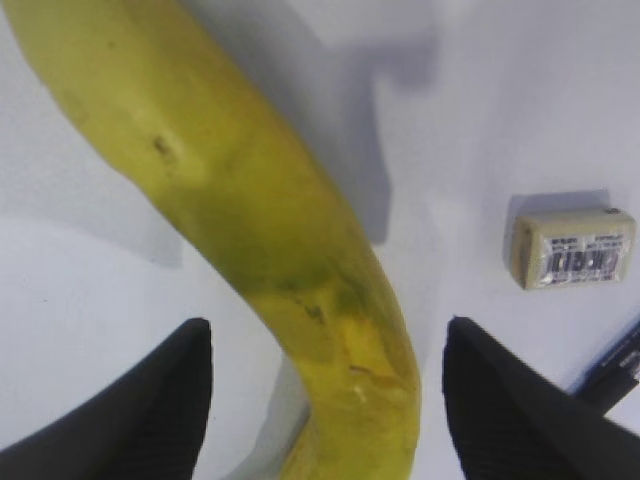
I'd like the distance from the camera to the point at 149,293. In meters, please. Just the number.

0.147

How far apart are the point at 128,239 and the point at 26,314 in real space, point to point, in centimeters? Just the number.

3.9

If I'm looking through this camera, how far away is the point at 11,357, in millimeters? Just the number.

150

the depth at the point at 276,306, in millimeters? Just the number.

111

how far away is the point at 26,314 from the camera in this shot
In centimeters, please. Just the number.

14.5

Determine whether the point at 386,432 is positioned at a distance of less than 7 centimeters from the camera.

no

